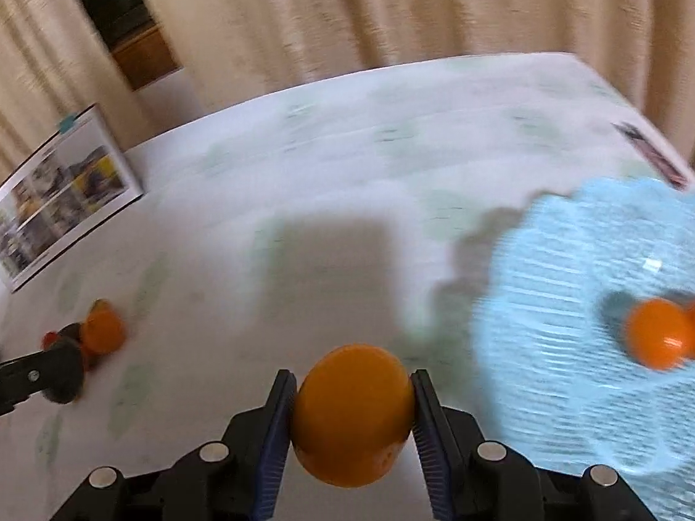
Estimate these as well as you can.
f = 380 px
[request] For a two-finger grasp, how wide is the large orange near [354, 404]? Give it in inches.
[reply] 1.4 inches.
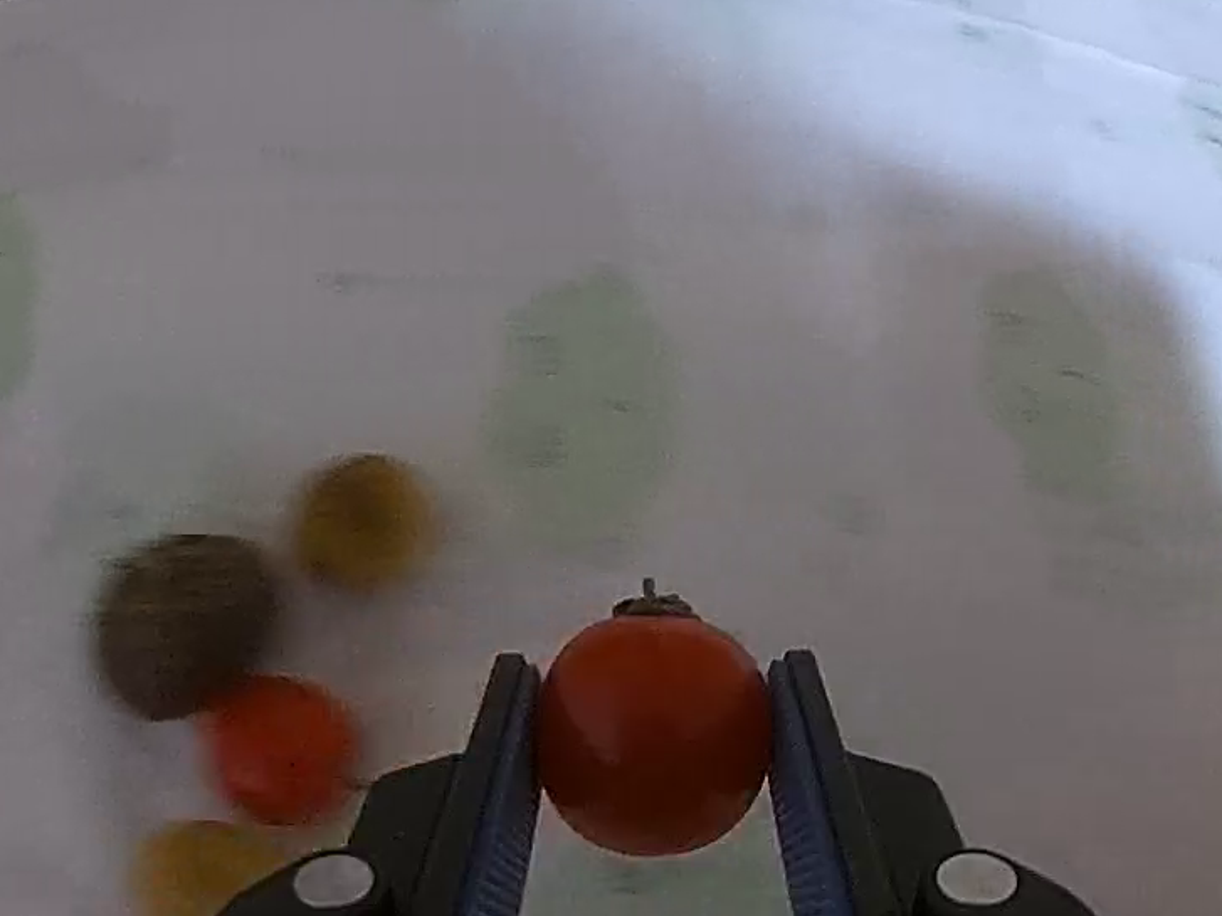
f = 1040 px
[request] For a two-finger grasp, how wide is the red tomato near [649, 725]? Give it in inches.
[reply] 1.1 inches.
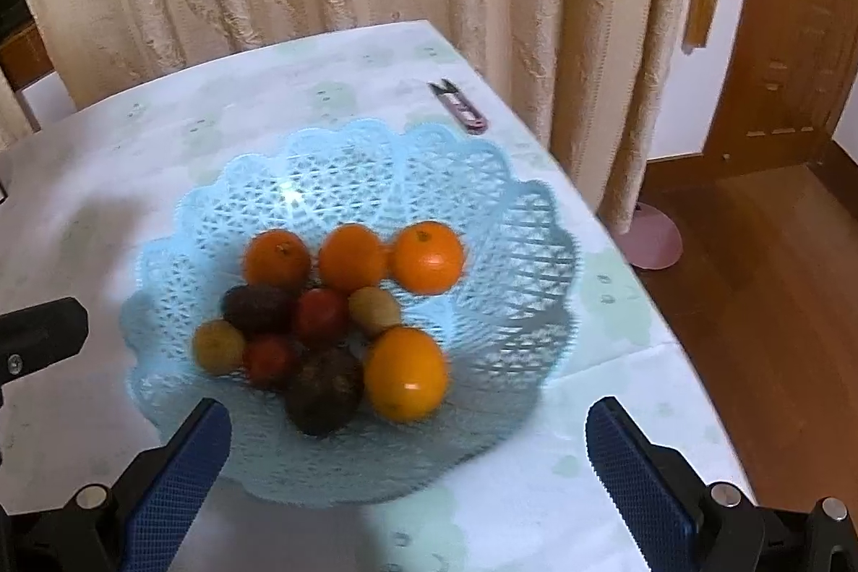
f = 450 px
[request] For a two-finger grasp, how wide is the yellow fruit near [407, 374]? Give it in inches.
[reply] 1.3 inches.
